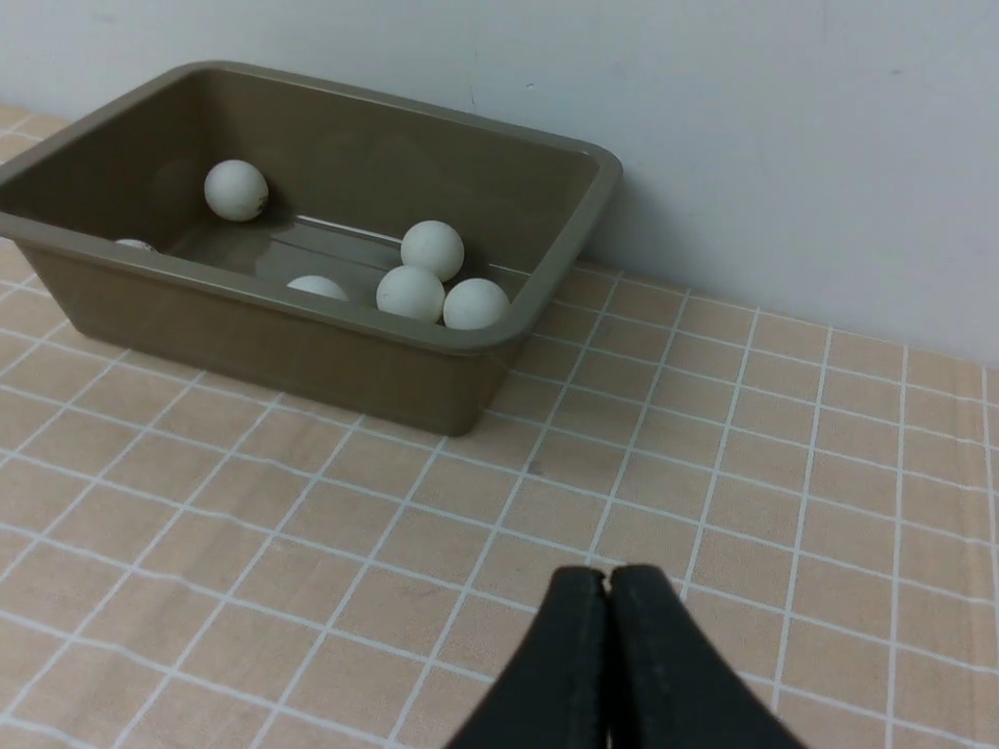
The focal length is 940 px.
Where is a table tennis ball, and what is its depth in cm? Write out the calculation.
Location: (234, 183)
Edges: (204, 190), (267, 190)
Span in pixels = 267 - 204 = 63 px
Actual span ≈ 4.0 cm
Distance = focal length × actual span / span in pixels = 940 × 4.0 / 63 = 59.7 cm
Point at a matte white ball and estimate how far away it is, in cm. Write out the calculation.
Location: (410, 292)
Edges: (380, 284), (444, 300)
Span in pixels = √((444 - 380)² + (300 - 284)²) = 66 px
Actual span ≈ 3.8 cm
Distance = focal length × actual span / span in pixels = 940 × 3.8 / 66 = 54.1 cm
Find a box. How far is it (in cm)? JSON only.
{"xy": [377, 162], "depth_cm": 62.5}
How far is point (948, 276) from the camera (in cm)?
57.9
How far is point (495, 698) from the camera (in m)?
0.085
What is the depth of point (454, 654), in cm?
40.5
